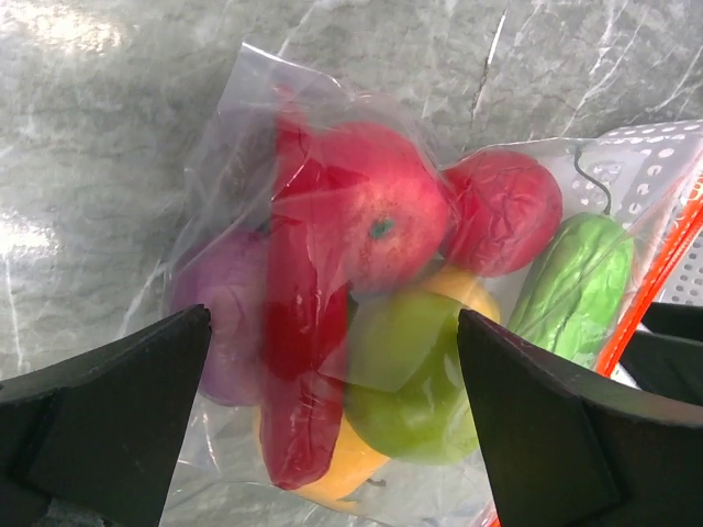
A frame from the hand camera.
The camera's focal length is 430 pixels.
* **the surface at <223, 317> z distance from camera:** 5.9 in.
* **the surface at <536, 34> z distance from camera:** 10.1 in.
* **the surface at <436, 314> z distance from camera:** 6.2 in.
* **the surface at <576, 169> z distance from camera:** 8.6 in.
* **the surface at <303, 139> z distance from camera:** 6.2 in.
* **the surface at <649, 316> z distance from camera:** 12.9 in.
